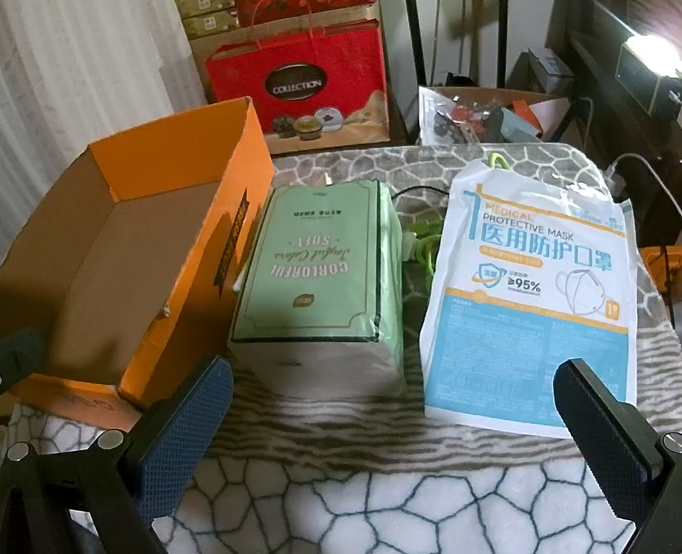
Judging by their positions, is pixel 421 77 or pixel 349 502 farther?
pixel 421 77

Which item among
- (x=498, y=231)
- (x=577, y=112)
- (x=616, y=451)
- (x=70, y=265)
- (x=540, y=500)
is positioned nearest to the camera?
(x=616, y=451)

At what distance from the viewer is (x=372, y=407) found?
23.2cm

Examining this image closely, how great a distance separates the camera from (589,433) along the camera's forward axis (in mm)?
78

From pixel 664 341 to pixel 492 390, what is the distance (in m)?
0.15

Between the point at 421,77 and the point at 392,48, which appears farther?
the point at 392,48

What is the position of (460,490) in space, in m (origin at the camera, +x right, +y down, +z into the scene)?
(0.063, 0.122, 0.187)

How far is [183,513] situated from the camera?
201 millimetres

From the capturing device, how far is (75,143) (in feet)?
1.35

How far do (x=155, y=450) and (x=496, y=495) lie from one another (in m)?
0.19

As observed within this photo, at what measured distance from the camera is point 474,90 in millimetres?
712

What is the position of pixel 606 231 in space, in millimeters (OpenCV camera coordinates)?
(186, -29, 226)

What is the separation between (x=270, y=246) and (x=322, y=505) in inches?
6.14

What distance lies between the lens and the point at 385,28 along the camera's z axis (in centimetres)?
90.4

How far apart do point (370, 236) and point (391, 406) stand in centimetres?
10.6

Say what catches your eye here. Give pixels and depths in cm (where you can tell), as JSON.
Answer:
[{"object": "green cord", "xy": [423, 244]}, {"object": "orange cardboard box", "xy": [108, 282], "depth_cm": 35.1}, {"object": "blanket-covered table", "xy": [404, 508], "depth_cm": 18.8}, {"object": "bright lamp", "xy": [652, 55], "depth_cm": 37.7}, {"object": "green tissue pack", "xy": [319, 282], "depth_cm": 20.6}]

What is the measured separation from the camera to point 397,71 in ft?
3.36

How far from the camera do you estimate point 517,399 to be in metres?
0.19
